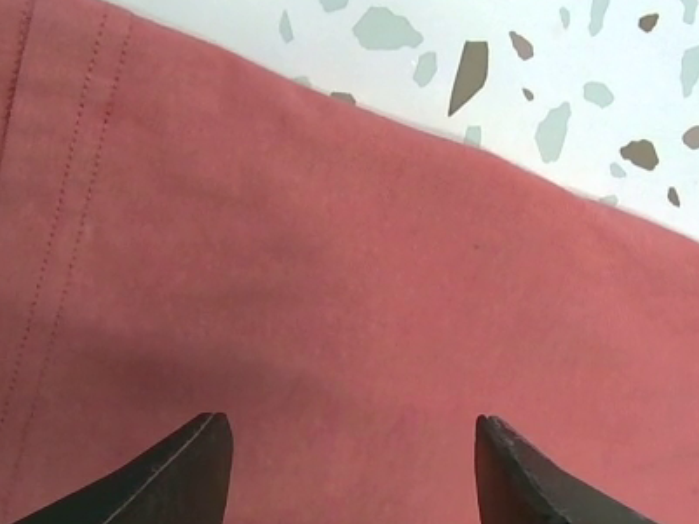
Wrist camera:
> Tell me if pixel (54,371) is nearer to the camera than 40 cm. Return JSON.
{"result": true}
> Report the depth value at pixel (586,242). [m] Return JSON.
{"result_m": 0.244}
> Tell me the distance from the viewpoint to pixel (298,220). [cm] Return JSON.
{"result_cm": 20.3}
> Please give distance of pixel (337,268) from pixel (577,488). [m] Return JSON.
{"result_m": 0.121}
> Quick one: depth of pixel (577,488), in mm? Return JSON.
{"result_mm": 97}
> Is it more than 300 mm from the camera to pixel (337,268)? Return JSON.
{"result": false}
